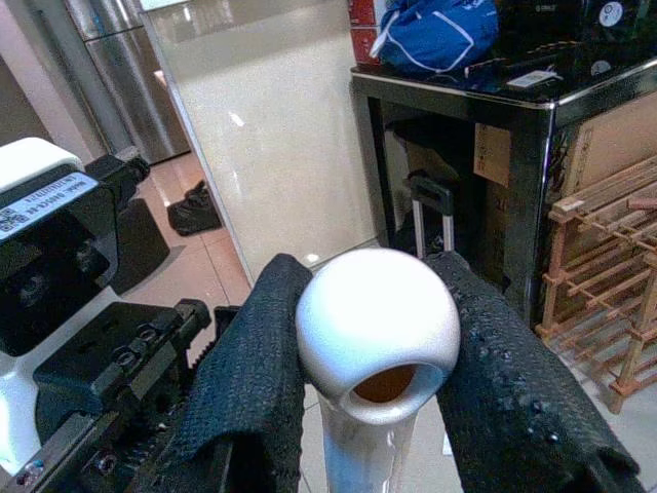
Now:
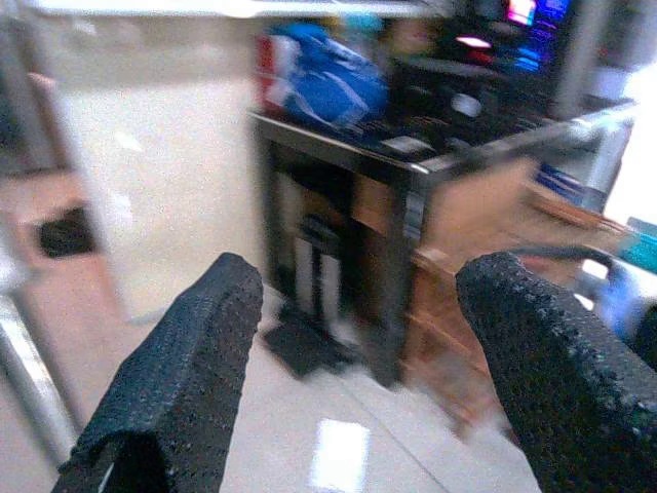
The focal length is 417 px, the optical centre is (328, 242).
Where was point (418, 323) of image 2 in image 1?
[554, 283]
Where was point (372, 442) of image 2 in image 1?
hidden
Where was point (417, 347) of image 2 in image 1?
[553, 310]
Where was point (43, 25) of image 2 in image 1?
[146, 21]
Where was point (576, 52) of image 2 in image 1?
out of view
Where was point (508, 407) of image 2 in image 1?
on the gripper
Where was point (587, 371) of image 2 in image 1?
on the gripper
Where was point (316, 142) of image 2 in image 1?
[422, 92]
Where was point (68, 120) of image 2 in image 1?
[181, 108]
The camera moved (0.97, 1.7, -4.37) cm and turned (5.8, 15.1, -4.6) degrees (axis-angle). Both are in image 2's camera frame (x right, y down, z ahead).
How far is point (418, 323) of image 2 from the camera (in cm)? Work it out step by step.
In image 1: (554, 283)
Lens distortion: small
With the camera's turn undone = (554, 283) rotated by (-5.8, -15.1, 4.6) degrees = (424, 333)
Shift in y = 333 − 323 = 10 px
Pixels from centre = 333 − 242 = 91 px
Depth = (focal length × move down − pixels from centre × move ahead) / shift = (417 × 1.7 − 91 × (-4.37)) / 10 = (708.9 − (-397.67)) / 10 = 1106.57 / 10 = 110.7 cm
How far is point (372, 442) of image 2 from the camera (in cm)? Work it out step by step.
In image 1: hidden, so can't triangulate
Depth by eye ≈ 107.7 cm
